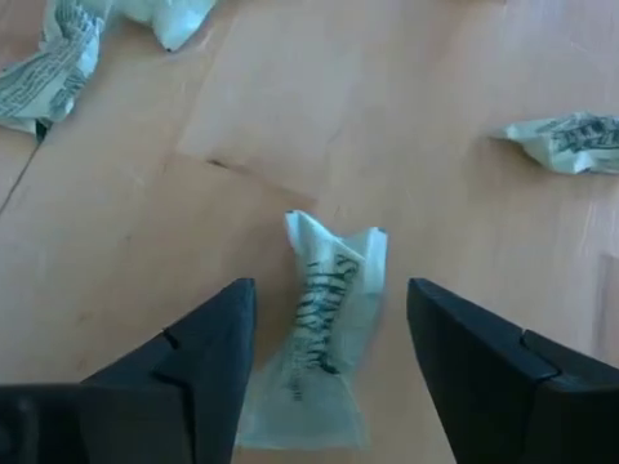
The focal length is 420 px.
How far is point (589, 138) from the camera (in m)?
0.128
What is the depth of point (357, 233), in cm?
11.6
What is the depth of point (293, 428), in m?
0.097
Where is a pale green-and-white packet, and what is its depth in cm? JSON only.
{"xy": [582, 142], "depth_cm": 12.7}
